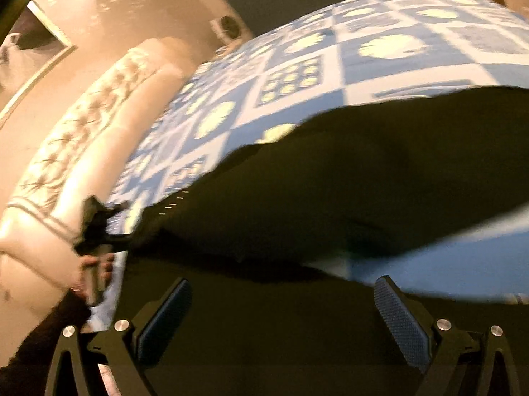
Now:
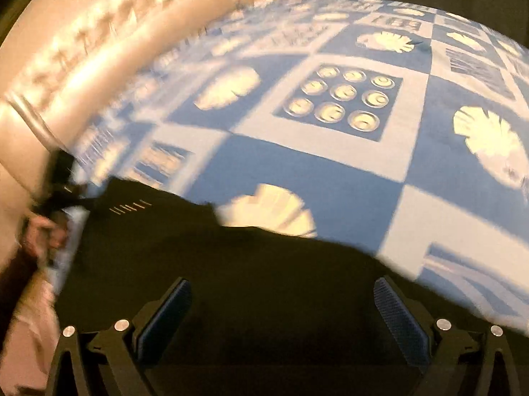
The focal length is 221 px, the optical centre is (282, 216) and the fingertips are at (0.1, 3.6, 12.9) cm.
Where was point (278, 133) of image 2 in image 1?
[262, 112]
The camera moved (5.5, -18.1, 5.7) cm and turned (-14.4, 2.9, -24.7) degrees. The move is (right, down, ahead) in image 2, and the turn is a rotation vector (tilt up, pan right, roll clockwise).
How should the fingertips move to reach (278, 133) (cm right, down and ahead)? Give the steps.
In image 1: (262, 112)
Lens distortion: too large to triangulate
Depth by eye ≈ 26.7 cm
Right of the camera ≈ -0.5 cm
Down from the camera ≈ -10.5 cm
Offset = (right, down, depth) − fingertips = (-0.5, -10.5, 26.7) − (0.1, 3.6, 12.9) = (-0.6, -14.1, 13.8) cm
Is that point where the fingertips would close? no
